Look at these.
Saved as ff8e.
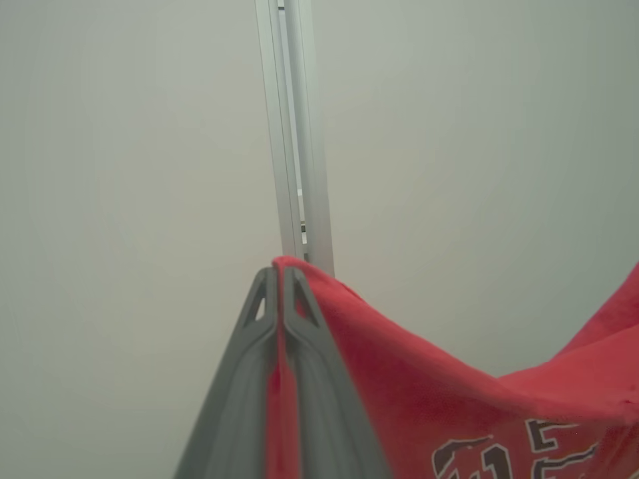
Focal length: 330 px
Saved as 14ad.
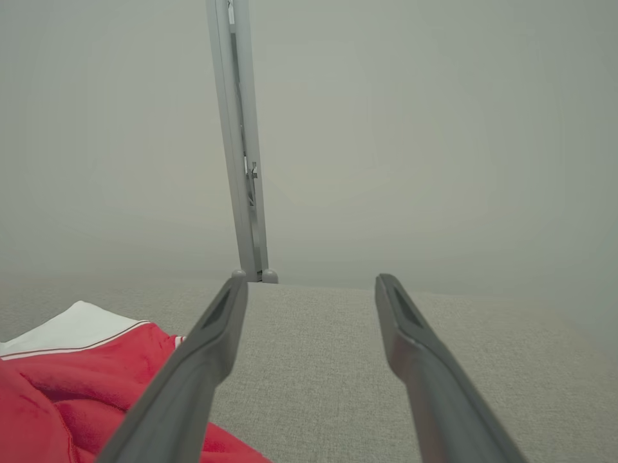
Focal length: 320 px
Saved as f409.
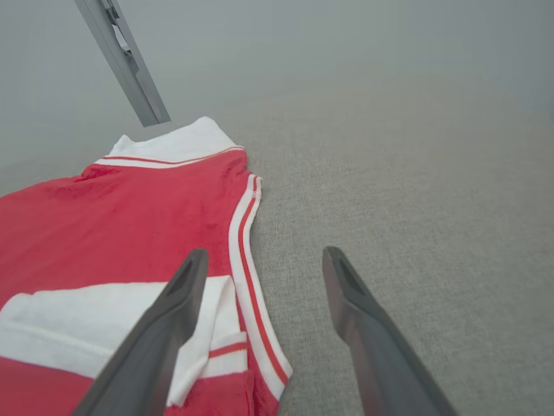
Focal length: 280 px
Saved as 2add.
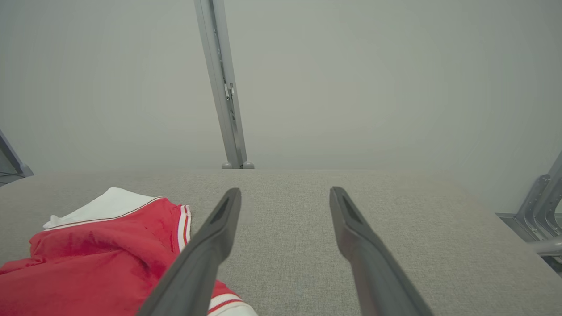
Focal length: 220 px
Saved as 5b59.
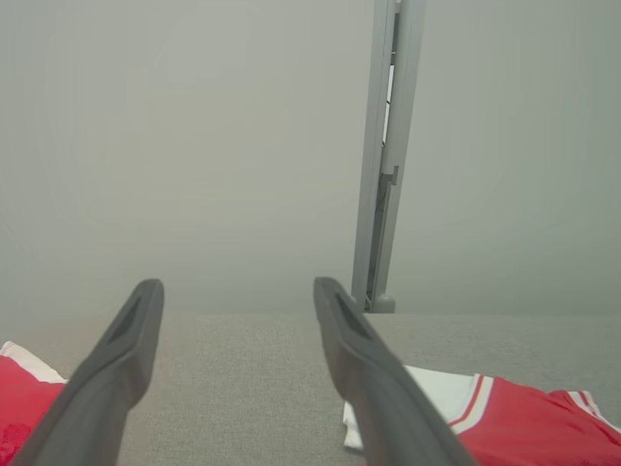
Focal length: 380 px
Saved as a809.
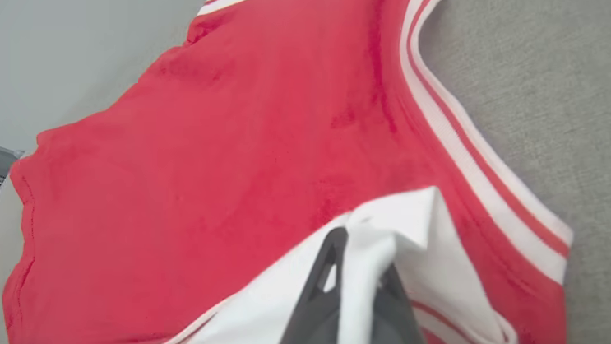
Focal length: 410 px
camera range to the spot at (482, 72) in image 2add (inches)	22.1
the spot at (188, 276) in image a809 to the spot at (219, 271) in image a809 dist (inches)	1.0
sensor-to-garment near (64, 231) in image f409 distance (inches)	9.1
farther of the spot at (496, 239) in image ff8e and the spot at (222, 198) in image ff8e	spot at (496, 239) in image ff8e
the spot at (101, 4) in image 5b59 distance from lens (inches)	23.1
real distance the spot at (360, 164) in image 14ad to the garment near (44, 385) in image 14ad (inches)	23.1
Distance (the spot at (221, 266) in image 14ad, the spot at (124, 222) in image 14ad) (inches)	10.5
